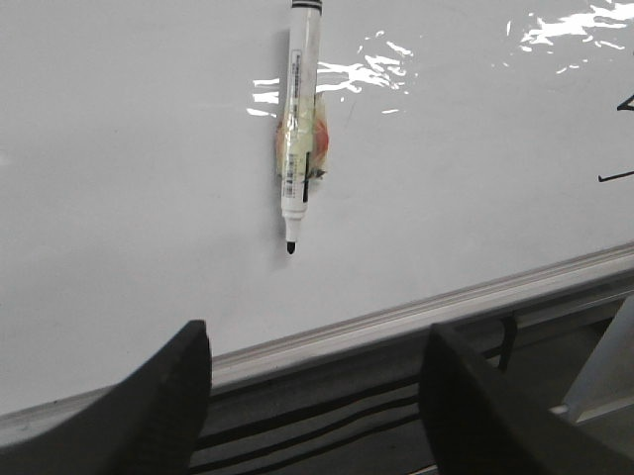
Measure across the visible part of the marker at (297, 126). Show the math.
True size ≈ 1.6 cm
Edges: (282, 125), (312, 127)
Size in the image = √((312 − 282)² + (127 − 125)²) = 30 px
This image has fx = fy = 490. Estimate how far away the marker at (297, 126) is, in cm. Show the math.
Depth = focal length × true size / size in the image = 490 × 1.6 / 30 = 26.1 cm
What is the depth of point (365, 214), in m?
0.292
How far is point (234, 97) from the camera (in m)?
0.266
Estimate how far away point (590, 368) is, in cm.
55.9
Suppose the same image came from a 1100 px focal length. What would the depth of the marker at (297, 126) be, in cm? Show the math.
Depth = focal length × true size / size in the image = 1100 × 1.6 / 30 = 58.7 cm
